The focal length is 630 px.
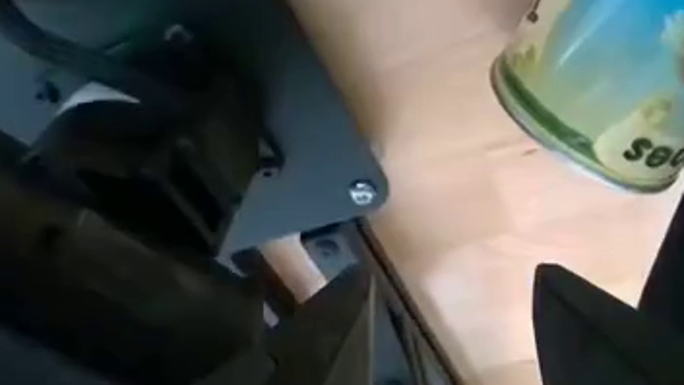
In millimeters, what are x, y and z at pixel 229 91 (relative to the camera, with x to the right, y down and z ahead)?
(-36, -32, 205)

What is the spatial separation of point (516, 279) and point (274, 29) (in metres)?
0.17

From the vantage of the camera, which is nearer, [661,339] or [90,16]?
[661,339]

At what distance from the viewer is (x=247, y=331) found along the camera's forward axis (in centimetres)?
15.5

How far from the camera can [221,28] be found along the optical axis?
0.20 metres

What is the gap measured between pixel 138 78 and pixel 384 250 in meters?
0.13

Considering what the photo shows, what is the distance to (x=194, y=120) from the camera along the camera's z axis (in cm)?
19.1

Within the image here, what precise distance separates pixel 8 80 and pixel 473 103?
15.8 centimetres

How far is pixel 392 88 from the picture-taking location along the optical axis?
0.754ft

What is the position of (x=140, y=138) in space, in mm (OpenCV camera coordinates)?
(-56, -15, 180)

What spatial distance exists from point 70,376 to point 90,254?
0.090ft

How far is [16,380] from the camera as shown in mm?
104

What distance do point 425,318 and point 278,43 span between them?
0.17 metres

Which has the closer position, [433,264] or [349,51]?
[349,51]

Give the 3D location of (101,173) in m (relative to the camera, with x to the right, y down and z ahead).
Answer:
(-0.062, -0.005, 0.167)

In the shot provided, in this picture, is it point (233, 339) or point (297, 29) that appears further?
point (297, 29)

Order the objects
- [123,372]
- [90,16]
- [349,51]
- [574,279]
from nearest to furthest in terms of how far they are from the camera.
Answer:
1. [574,279]
2. [123,372]
3. [90,16]
4. [349,51]

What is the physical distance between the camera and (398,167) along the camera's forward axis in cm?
25.4

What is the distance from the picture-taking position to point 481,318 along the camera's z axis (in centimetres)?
30.8

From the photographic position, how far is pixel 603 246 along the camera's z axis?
27.3cm

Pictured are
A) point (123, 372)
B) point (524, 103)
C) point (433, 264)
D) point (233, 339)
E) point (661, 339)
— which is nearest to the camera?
point (661, 339)

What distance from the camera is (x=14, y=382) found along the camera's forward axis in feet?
0.34
